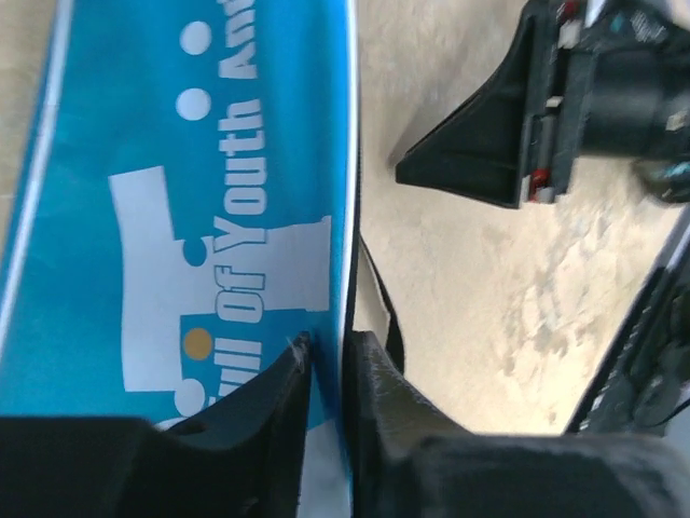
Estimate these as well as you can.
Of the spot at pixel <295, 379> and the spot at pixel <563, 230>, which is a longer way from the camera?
The spot at pixel <563, 230>.
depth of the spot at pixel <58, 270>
21.6 cm.
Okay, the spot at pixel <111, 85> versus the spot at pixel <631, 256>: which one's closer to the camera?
The spot at pixel <111, 85>.
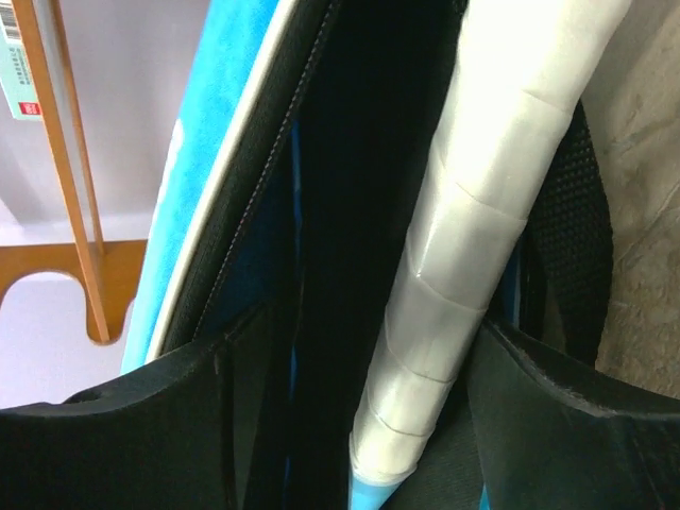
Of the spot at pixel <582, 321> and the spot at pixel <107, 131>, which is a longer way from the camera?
The spot at pixel <107, 131>.
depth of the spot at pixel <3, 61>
32.4 cm.
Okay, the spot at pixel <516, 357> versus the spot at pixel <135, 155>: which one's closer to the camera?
The spot at pixel <516, 357>.
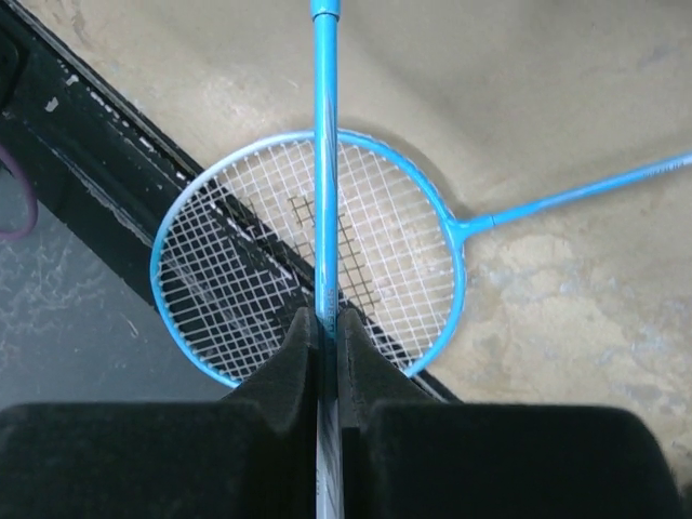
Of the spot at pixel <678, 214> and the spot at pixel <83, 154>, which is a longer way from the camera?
The spot at pixel <83, 154>.
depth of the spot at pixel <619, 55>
26.0 cm.
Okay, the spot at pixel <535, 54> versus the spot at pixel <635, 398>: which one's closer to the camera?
The spot at pixel <535, 54>.
